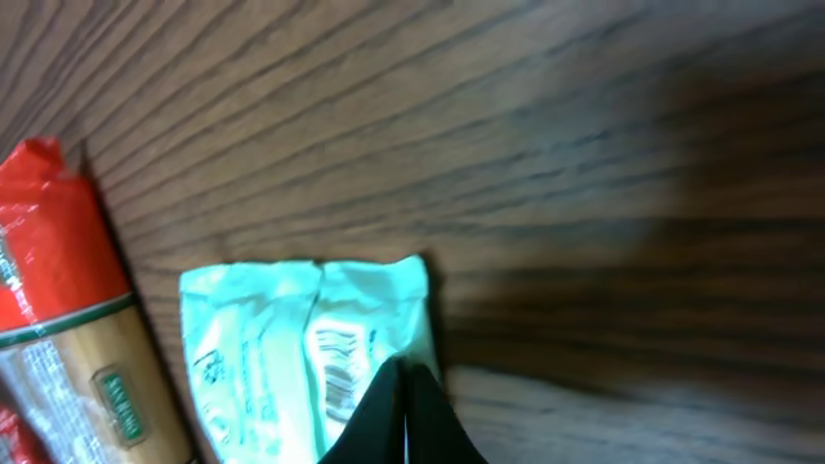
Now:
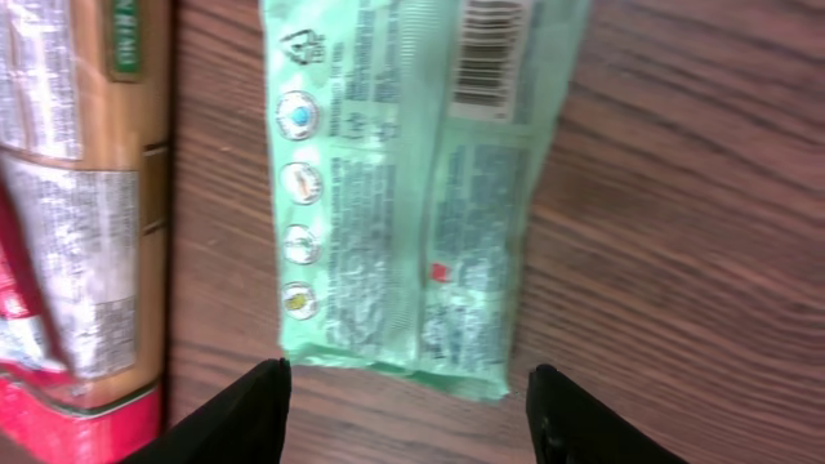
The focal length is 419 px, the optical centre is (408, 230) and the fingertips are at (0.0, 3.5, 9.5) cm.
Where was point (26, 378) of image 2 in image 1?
out of view
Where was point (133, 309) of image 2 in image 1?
out of view
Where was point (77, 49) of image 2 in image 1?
[100, 440]
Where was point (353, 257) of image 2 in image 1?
out of view
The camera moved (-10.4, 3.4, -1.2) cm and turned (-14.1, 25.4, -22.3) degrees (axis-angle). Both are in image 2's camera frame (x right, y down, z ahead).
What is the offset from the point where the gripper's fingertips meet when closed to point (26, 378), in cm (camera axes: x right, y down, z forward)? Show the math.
In image 1: out of view, so can't triangulate
Depth by eye ≈ 15.3 cm
Right of the camera ≈ -14.1 cm
Down from the camera ≈ 5.5 cm
From the fingertips = (right, down, depth) - fingertips = (-14.1, 5.5, 15.3) - (0.0, 3.5, 9.5) = (-14.1, 2.0, 5.8) cm
Between the fingers? no
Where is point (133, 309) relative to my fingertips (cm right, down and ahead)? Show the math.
In image 1: out of view, so can't triangulate
Depth by eye ≈ 14.9 cm
Right of the camera ≈ -9.9 cm
Down from the camera ≈ 2.9 cm
From the fingertips = (right, down, depth) - fingertips = (-9.9, 2.9, 14.9) - (0.0, 3.5, 9.5) = (-9.9, -0.6, 5.4) cm
Between the fingers? no
